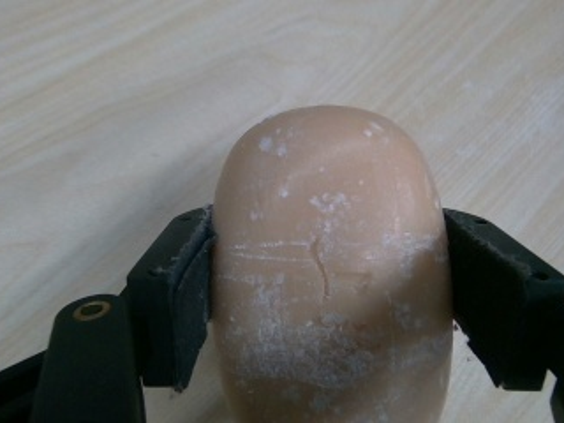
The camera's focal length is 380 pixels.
Prompt: distance from camera to the surface at (x=526, y=367)? No need to be exact. Reply in plain English.
Response: About 7 centimeters from the camera.

Prompt: What's the depth to the surface at (x=221, y=76)? No need to be exact. Reply in plain English.
Response: Close to 17 centimeters.

Prompt: Which object has the greater depth, the surface at (x=561, y=147) or the surface at (x=233, y=81)? Reply in plain English.
Response: The surface at (x=561, y=147) is the farther one.

Prompt: how far away is the surface at (x=192, y=39) from the camera in this shot
No need to be exact. Reply in plain English.
Response: I'd say 17 centimeters.

Prompt: i need the depth for the surface at (x=455, y=140)
No need to be exact. Reply in plain English.
Response: Estimated at 19 centimeters.

